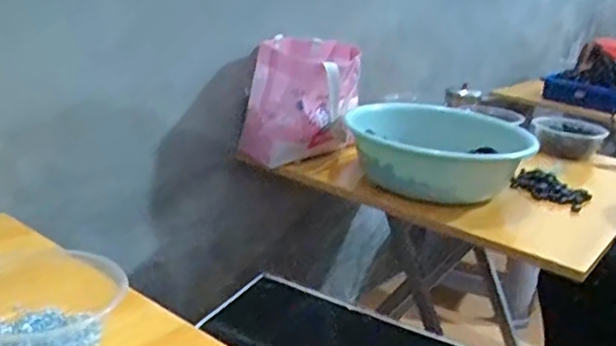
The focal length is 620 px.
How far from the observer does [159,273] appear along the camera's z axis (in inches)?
39.68

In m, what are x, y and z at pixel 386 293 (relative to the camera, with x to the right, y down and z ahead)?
(0.208, 0.318, 1.632)

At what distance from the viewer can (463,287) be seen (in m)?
1.510

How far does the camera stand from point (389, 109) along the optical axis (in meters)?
1.092

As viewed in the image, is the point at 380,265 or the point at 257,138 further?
the point at 380,265

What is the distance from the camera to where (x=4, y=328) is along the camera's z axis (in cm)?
51.8

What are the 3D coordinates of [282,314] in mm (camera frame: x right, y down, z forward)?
(-41, 224, 973)

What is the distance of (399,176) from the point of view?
93.7 centimetres

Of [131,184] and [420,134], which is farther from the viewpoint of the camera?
[420,134]

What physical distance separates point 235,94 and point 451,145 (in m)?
0.404

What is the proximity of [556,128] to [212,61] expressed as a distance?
2.339 feet

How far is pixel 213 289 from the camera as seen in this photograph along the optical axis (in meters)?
1.107

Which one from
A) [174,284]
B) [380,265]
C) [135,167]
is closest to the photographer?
[135,167]

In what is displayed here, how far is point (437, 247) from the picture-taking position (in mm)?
1487

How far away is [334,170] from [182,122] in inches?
10.83

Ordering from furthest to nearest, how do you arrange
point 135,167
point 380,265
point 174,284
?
point 380,265 > point 174,284 > point 135,167

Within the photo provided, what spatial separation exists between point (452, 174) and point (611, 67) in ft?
3.717

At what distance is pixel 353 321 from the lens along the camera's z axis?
0.925 metres

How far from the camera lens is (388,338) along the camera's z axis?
0.911 m

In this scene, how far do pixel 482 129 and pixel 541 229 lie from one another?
0.646 ft

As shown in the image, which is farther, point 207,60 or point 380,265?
point 380,265

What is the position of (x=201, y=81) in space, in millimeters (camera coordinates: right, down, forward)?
(-174, -150, 1003)

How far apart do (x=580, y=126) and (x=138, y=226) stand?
91.3cm
